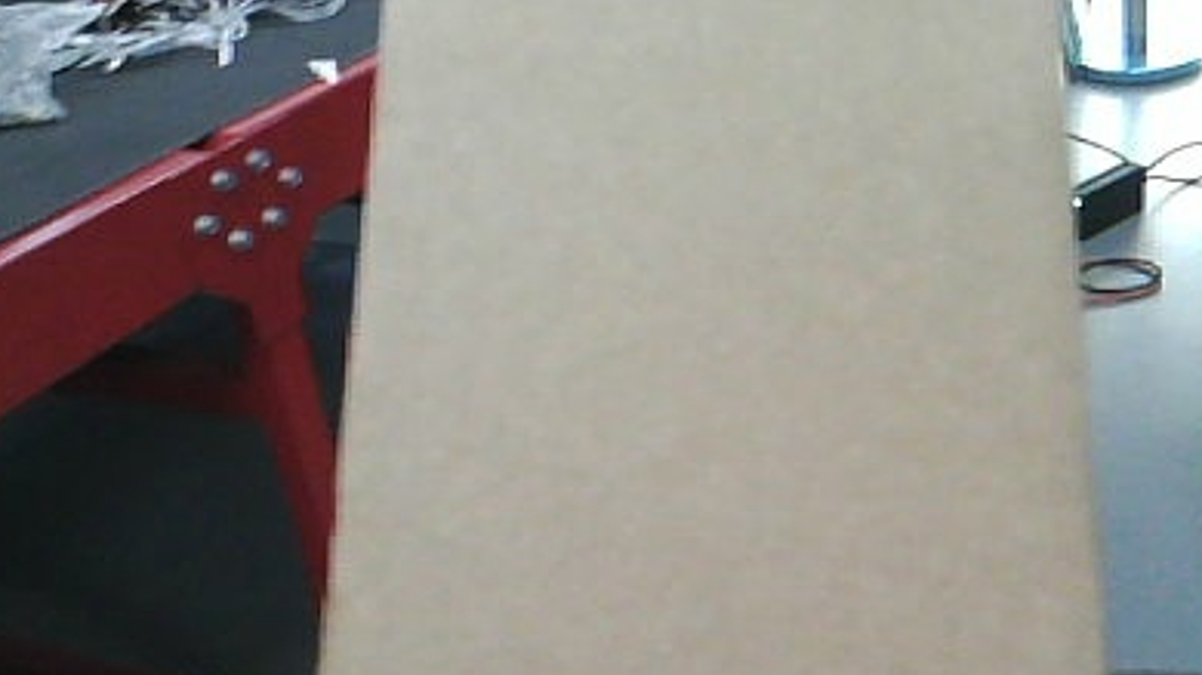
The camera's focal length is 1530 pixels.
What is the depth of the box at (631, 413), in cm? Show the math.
True size ≈ 4.4 cm
Edge pixels: (346, 413), (1086, 413)
Size in pixels = 1086 - 346 = 740 px
Depth = focal length * true size / size in pixels = 1530 * 4.4 / 740 = 9.1 cm
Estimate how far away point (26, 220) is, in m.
1.090
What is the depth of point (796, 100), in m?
0.096
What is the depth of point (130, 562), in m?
2.110
